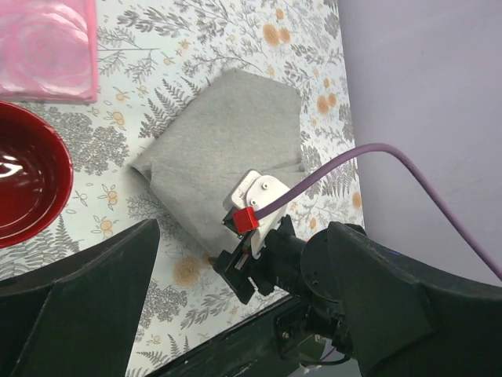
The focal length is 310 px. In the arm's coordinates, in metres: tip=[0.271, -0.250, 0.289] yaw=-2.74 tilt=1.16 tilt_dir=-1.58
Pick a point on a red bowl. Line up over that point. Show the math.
Red bowl: pixel (35, 161)
Going straight down, the gripper lands at: (82, 227)
Error right in the image ≈ -0.053 m
Error up in the image ≈ 0.065 m
Image right, in the arm's axes = (cos(yaw), sin(yaw)) = (cos(-2.74), sin(-2.74)) = (-0.920, -0.391)
Image up, in the arm's axes = (-sin(yaw), cos(yaw)) = (0.391, -0.920)
Move = error right · image right + error up · image up = -0.053 · (-0.920, -0.391) + 0.065 · (0.391, -0.920) = (0.074, -0.039) m
New position = tip + move = (0.271, -0.250) + (0.074, -0.039) = (0.345, -0.289) m
Length of the move = √(0.074² + (-0.039)²) = 0.084 m
Lined up to begin with (within 0.02 m)? 0.084 ≥ 0.02, so no
